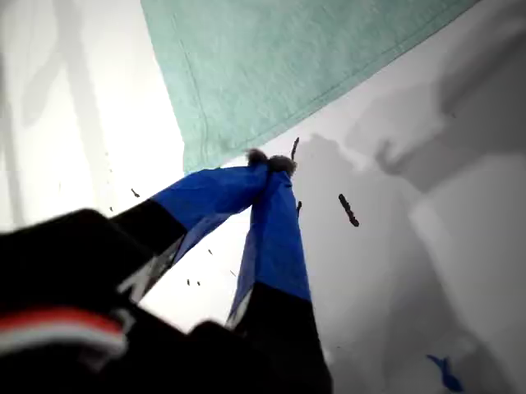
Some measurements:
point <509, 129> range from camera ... 5.2 inches
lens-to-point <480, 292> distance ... 5.6 inches
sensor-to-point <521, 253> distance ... 5.2 inches
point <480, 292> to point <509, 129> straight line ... 2.2 inches
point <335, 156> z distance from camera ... 6.5 inches
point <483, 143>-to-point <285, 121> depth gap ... 1.7 inches
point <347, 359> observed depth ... 6.8 inches
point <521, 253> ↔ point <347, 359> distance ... 3.2 inches
